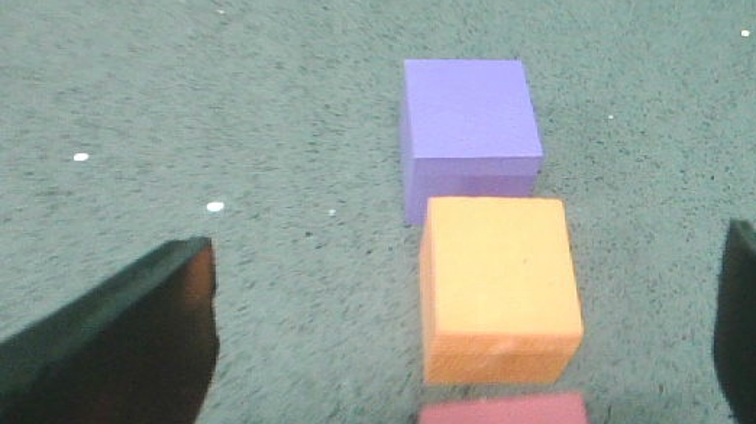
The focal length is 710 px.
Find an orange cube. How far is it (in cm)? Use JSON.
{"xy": [500, 297], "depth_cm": 28.0}
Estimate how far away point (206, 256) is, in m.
0.094
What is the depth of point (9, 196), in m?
0.346
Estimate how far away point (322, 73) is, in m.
0.420
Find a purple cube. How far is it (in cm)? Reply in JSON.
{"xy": [471, 142], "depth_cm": 32.7}
